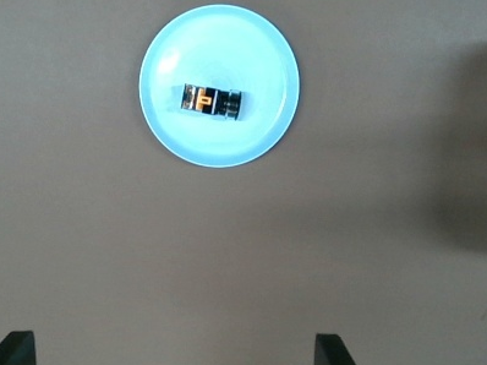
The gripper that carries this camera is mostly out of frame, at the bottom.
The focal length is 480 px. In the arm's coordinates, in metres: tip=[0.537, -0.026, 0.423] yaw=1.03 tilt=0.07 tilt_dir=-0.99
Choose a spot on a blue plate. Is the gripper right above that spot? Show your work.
Blue plate: at (220, 47)
Going straight down, the gripper lands at: (207, 177)
Error right in the image ~ 0.018 m
Error up in the image ~ 0.156 m
Image right, in the arm's axes = (cos(yaw), sin(yaw)) = (cos(1.03), sin(1.03)) = (0.515, 0.857)
Image up, in the arm's axes = (-sin(yaw), cos(yaw)) = (-0.857, 0.515)
Move = error right * image right + error up * image up = 0.018 * (0.515, 0.857) + 0.156 * (-0.857, 0.515) = (-0.124, 0.096) m
Goal = tip + move = (0.537, -0.026) + (-0.124, 0.096) = (0.413, 0.070) m
Distance to move = sqrt((-0.124)**2 + 0.096**2) = 0.157 m
Lined up (within 0.02 m)? 0.157 >= 0.02, so no
